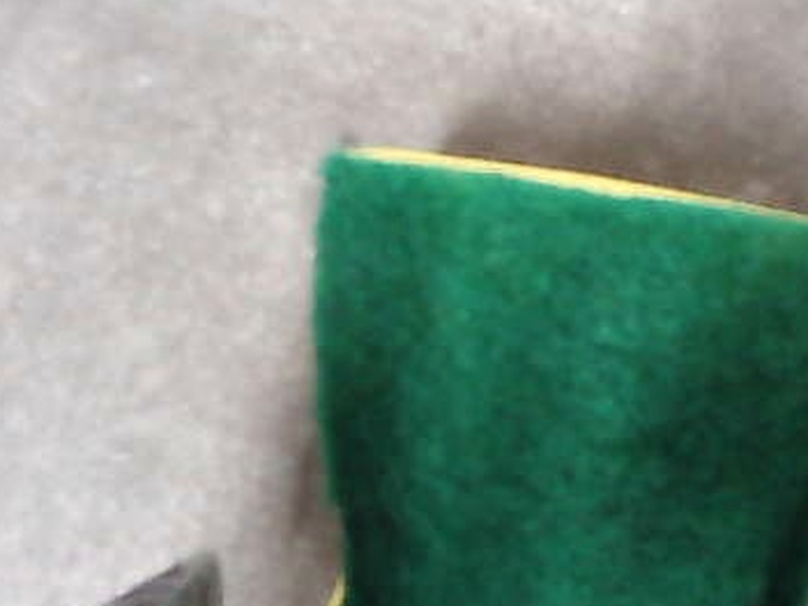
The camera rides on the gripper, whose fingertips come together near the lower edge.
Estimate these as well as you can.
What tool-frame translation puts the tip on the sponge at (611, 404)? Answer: 0.9 centimetres right, 3.3 centimetres up and 1.9 centimetres back.
